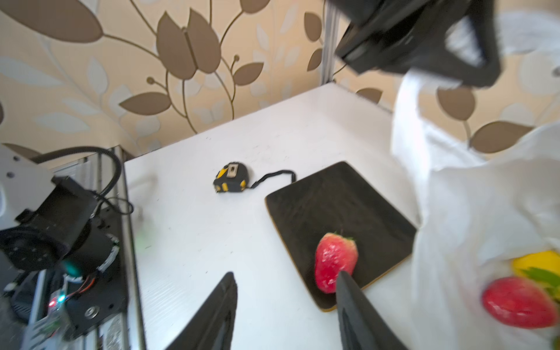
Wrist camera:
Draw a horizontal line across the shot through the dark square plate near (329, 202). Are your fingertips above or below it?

Below.

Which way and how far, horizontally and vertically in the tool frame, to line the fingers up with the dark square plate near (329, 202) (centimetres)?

Right: 8.6 cm and down: 13.1 cm.

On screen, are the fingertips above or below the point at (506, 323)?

Above.

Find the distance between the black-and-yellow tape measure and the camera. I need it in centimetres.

39.9 cm.

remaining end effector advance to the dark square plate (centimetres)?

24.3 cm.

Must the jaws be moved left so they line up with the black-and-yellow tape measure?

Yes.

